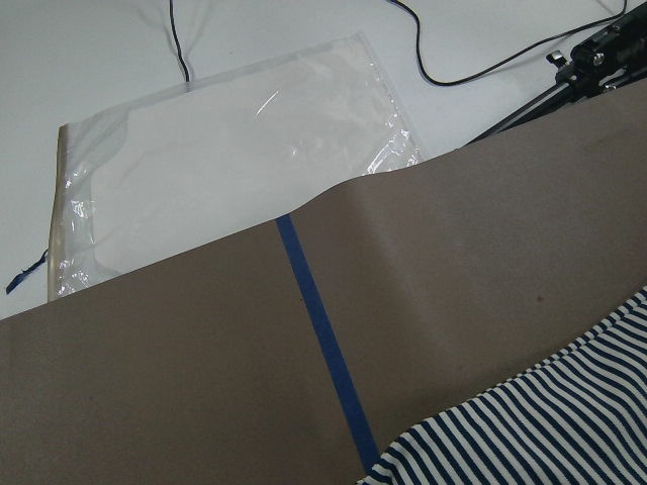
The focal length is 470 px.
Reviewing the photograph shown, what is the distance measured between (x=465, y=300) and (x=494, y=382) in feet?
0.16

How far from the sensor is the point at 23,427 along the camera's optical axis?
0.908 feet

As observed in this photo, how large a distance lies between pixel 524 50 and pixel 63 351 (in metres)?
0.51

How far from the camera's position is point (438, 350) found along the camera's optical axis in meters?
0.26

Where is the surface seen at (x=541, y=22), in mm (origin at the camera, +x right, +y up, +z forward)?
(242, 248, 522)

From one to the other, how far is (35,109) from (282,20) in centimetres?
32.2

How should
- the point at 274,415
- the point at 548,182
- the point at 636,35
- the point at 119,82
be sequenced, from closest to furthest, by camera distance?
the point at 274,415
the point at 548,182
the point at 636,35
the point at 119,82

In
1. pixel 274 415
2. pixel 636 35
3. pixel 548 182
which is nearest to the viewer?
pixel 274 415

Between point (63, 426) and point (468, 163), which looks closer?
point (63, 426)

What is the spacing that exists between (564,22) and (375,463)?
512mm

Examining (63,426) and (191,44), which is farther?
(191,44)

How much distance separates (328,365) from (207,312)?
3.30 inches

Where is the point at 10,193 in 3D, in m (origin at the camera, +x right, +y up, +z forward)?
(-0.342, 0.057, 0.511)

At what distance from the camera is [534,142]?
0.32 m

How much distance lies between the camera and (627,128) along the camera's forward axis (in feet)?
1.02

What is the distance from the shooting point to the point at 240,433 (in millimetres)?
257

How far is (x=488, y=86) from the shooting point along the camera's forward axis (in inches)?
19.26

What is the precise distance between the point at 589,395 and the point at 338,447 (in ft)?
0.42

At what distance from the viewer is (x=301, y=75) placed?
53.4 centimetres

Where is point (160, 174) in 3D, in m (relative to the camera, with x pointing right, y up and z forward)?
(-0.171, 0.074, 0.491)

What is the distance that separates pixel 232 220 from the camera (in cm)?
44.9

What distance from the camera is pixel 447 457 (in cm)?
21.7
